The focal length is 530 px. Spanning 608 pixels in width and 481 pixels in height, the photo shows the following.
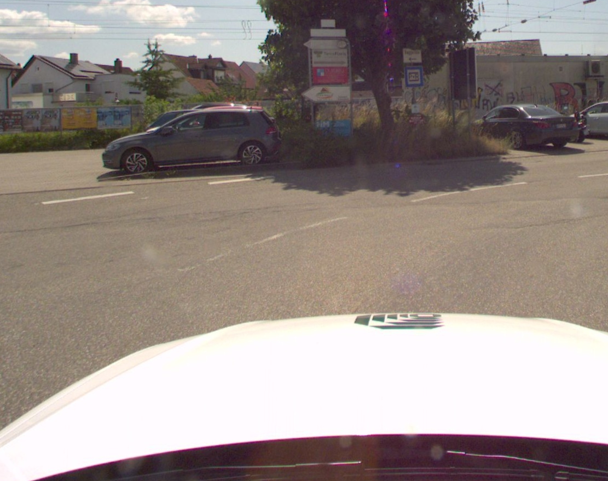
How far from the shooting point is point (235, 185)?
1124 centimetres

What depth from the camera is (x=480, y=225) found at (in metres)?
6.76

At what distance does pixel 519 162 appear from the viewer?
42.2ft

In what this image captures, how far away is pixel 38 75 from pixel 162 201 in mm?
63267

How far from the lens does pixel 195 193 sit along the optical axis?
34.5 feet

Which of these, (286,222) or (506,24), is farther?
(506,24)

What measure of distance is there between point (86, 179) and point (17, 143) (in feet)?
35.7

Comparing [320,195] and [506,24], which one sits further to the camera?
[506,24]

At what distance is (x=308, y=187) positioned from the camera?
416 inches

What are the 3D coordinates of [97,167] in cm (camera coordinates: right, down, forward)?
(-531, -197, 1498)

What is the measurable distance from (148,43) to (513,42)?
42417 millimetres

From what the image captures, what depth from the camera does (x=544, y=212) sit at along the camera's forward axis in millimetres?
7368

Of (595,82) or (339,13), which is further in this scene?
(595,82)

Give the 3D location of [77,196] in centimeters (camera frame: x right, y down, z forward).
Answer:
(-411, -87, 1076)

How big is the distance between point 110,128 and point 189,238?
1721cm

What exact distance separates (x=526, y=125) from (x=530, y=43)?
52714mm

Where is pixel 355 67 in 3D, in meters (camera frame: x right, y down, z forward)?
(1.63, -5.38, 16.30)

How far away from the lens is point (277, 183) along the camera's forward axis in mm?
11200

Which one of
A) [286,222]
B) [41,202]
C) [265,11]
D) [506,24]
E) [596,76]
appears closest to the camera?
[286,222]

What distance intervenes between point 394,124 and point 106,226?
33.0 ft

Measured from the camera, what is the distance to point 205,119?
13126 millimetres

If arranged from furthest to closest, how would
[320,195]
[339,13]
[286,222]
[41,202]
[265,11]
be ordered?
[265,11]
[339,13]
[41,202]
[320,195]
[286,222]

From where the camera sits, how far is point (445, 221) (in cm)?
706
